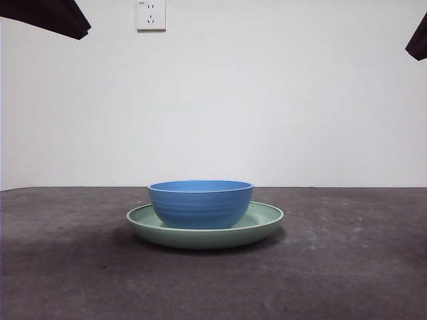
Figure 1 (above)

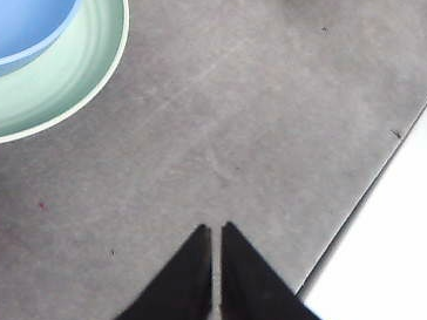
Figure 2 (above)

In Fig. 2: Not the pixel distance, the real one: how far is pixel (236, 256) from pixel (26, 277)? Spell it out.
Twenty-one centimetres
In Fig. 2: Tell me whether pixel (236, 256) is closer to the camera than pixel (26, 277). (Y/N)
Y
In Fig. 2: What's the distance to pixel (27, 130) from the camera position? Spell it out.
Twenty-six centimetres
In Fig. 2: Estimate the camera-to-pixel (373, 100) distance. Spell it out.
Forty-three centimetres
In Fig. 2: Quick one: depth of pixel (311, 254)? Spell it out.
Thirty-six centimetres
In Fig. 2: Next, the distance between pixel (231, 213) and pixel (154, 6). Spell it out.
Sixteen centimetres
